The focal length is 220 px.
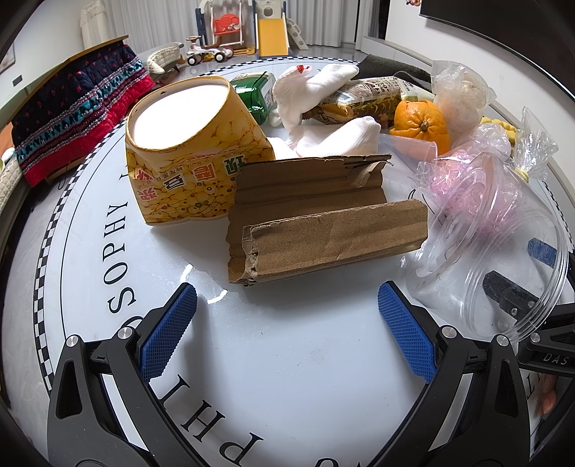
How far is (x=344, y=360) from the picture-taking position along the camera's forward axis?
3.67 inches

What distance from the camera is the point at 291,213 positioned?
121mm

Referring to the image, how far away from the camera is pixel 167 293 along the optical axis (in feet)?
0.366

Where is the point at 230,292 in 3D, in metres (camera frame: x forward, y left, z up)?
(0.114, 0.032, -0.035)

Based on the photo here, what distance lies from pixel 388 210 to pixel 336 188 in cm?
3.9

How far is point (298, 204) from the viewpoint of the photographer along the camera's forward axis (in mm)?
124

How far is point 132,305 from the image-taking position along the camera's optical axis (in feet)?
0.344

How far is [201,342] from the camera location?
9.7 centimetres

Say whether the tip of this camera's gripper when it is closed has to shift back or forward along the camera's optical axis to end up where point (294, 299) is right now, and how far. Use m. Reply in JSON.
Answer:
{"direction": "back", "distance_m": 0.018}

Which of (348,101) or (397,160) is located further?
(397,160)

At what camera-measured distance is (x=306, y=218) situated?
0.304 feet

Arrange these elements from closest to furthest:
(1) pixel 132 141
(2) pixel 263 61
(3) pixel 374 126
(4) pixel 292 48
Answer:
(1) pixel 132 141 → (3) pixel 374 126 → (2) pixel 263 61 → (4) pixel 292 48

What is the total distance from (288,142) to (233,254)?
0.322ft

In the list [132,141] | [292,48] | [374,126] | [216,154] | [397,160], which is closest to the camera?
[132,141]

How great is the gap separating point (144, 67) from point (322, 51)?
229.8cm

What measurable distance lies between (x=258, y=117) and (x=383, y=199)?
0.432 ft

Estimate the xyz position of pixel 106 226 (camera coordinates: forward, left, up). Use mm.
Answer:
(138, 150, 2)

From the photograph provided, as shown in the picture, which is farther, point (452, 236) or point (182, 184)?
point (452, 236)

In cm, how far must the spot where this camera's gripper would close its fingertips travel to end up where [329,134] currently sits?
11.5

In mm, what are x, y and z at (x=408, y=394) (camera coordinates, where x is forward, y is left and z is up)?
(79, -62, -87)

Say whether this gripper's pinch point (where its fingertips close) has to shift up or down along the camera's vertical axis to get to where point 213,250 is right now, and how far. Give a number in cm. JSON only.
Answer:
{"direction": "up", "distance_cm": 2.2}

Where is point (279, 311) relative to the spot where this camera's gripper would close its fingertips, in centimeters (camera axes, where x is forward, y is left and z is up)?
(-2.2, 0.4, -0.8)

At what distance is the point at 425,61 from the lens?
3.333 ft

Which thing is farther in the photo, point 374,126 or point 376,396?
point 374,126

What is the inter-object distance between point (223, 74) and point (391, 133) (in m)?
0.348

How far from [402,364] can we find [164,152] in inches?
5.88

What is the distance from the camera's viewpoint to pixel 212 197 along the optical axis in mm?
122
